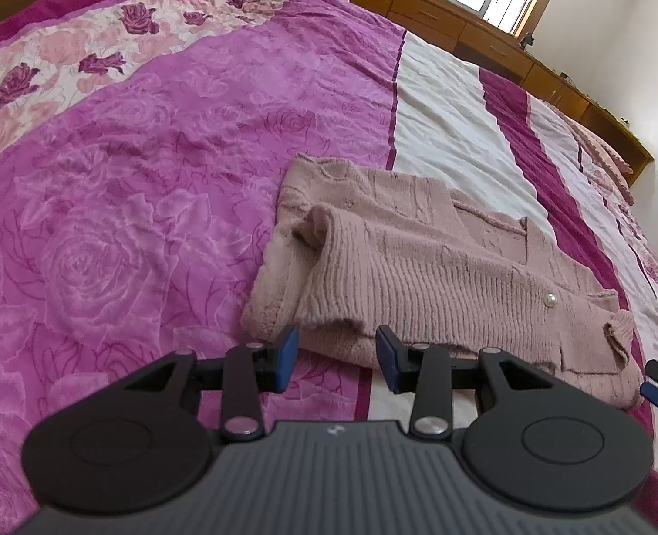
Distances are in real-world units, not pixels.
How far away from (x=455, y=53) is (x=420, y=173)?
213.8 centimetres

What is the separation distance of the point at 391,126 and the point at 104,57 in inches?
19.81

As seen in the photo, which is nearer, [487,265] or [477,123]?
[487,265]

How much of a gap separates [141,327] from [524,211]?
505 mm

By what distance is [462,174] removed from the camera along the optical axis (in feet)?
1.376

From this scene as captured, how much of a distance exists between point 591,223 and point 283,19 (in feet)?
3.223

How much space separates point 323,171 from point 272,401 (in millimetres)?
221

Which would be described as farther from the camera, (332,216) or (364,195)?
(364,195)

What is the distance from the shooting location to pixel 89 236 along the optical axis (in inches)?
7.62

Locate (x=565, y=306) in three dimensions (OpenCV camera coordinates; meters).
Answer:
(0.247, 0.045, 0.273)

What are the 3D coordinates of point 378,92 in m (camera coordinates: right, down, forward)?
(0.095, -0.338, 0.559)

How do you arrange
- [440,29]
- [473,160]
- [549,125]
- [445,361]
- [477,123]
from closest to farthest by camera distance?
[445,361], [473,160], [477,123], [549,125], [440,29]

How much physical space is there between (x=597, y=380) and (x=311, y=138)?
0.439 meters

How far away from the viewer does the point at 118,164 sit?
0.814ft

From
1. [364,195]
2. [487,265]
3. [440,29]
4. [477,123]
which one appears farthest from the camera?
[440,29]

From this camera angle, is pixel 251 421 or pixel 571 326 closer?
pixel 251 421

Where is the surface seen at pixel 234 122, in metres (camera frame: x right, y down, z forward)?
(-0.108, -0.164, 0.331)

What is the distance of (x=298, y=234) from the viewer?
0.229 metres

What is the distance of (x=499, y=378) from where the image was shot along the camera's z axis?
0.247 feet

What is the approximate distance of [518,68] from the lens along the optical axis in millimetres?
1770

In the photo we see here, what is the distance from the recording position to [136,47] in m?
0.410

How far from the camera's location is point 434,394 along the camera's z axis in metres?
0.073

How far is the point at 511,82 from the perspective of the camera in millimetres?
853
